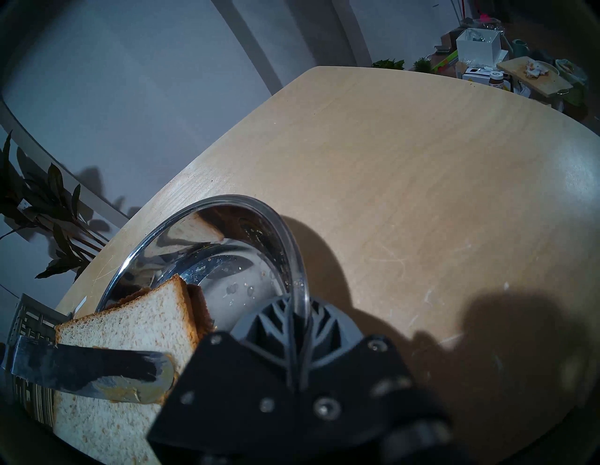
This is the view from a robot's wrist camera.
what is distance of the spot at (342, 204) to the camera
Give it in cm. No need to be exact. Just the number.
16
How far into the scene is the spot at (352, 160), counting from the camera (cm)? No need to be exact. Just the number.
18
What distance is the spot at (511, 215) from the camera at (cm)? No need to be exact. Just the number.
10
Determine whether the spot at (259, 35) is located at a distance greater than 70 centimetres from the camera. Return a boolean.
true
